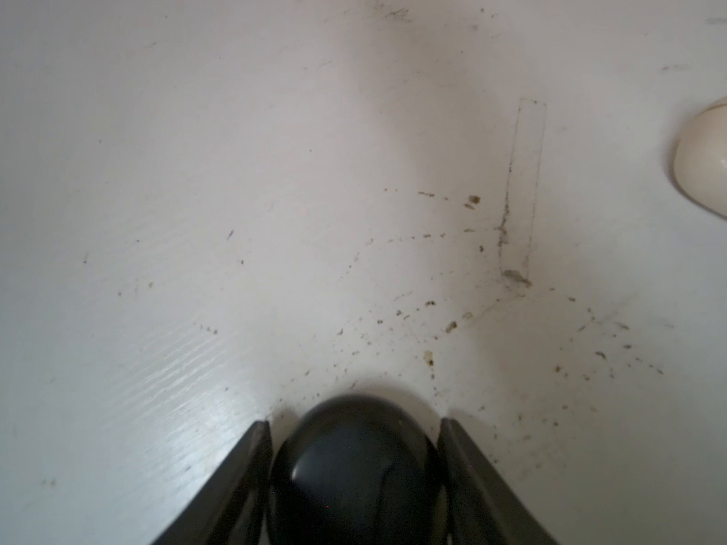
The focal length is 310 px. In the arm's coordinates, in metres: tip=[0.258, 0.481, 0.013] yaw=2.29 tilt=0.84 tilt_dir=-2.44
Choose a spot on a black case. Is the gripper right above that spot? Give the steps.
Black case: at (356, 477)
Where the gripper would land: (351, 439)
Offset right in the picture ~ 0.000 m
Offset up in the picture ~ -0.007 m
Picture right, in the arm's axes = (cos(yaw), sin(yaw)) = (cos(2.29), sin(2.29)) = (-0.659, 0.752)
Picture up, in the arm's axes = (-sin(yaw), cos(yaw)) = (-0.752, -0.659)
Move = offset right * picture right + offset up * picture up = 0.000 * (-0.659, 0.752) + (-0.007) * (-0.752, -0.659) = (0.005, 0.005) m
New position = tip + move = (0.258, 0.481) + (0.005, 0.005) = (0.263, 0.486) m
Length of the move = sqrt(0.005**2 + 0.005**2) = 0.007 m
Lined up (within 0.02 m)? 0.007 < 0.02, so yes
